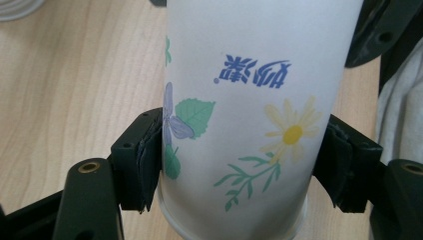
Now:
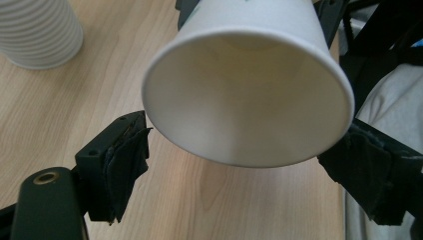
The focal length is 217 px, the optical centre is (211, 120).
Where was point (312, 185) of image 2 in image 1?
hidden
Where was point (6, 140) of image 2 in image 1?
out of view
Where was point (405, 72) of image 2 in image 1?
out of view
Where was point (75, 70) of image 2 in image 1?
[48, 21]
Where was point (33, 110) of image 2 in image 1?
[3, 74]
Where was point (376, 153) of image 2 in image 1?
on the gripper
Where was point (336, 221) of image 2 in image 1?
hidden
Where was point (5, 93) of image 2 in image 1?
out of view
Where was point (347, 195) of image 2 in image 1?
hidden
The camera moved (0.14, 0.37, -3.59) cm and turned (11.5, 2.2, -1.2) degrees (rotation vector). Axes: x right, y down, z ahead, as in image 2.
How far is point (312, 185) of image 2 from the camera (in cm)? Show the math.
In image 1: hidden, so can't triangulate
Depth by eye ≈ 20.4 cm
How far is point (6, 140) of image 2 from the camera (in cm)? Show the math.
In image 1: out of view, so can't triangulate
Depth by eye ≈ 17.7 cm
